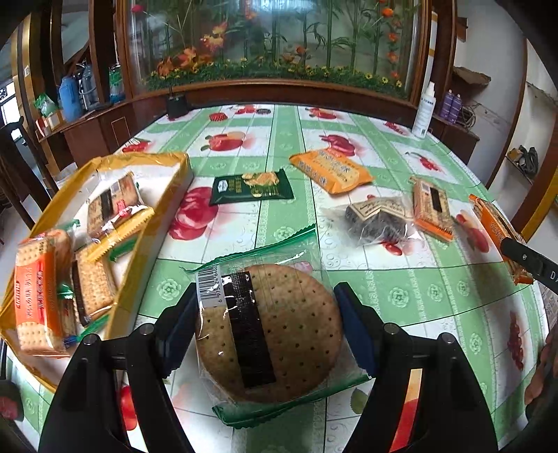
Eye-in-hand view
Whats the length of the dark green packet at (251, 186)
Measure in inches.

It's 3.6 in long.

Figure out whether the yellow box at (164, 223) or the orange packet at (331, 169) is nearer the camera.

That's the yellow box.

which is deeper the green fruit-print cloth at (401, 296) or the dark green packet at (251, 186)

The dark green packet lies farther out.

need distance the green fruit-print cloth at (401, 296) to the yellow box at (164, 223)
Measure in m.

About 0.229 m.

